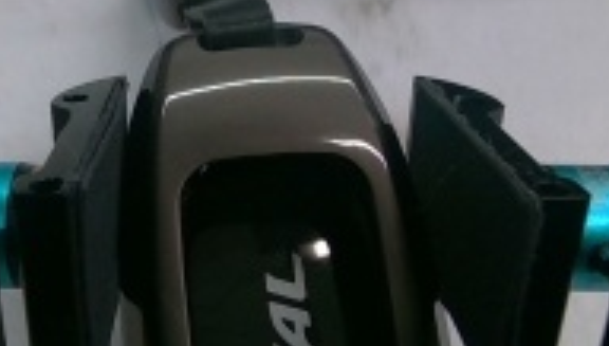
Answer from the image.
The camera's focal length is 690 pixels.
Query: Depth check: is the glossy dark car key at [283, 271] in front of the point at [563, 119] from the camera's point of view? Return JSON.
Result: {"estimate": true}
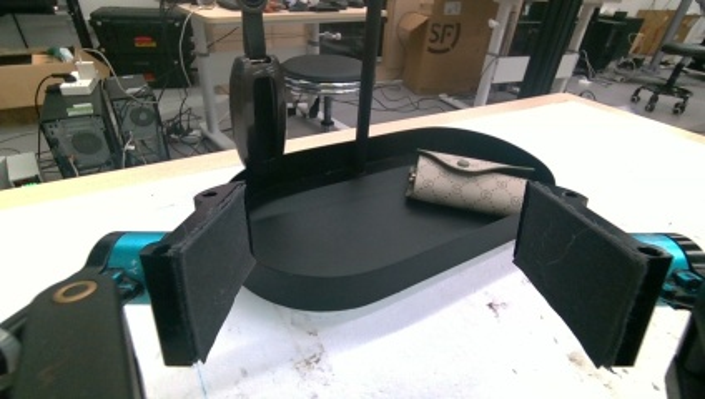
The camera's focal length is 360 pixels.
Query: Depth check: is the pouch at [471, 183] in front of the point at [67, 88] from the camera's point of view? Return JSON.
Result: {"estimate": true}
